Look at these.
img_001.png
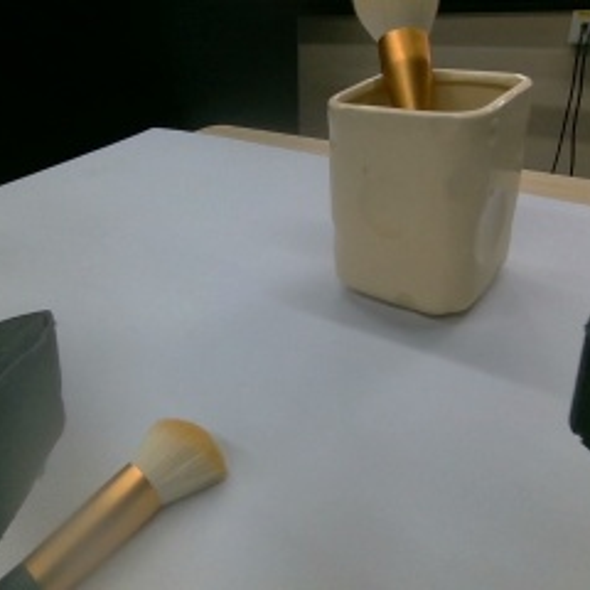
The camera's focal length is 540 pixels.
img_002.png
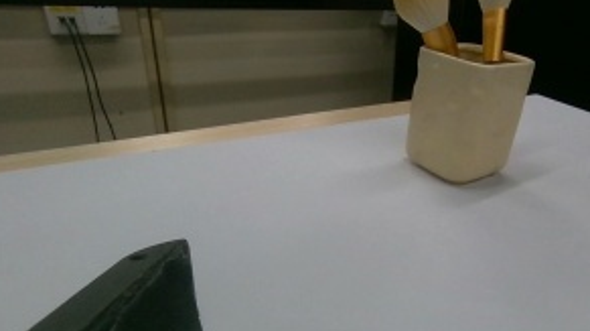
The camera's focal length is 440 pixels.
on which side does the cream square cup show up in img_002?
right
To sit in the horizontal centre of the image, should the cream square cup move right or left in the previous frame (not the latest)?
left
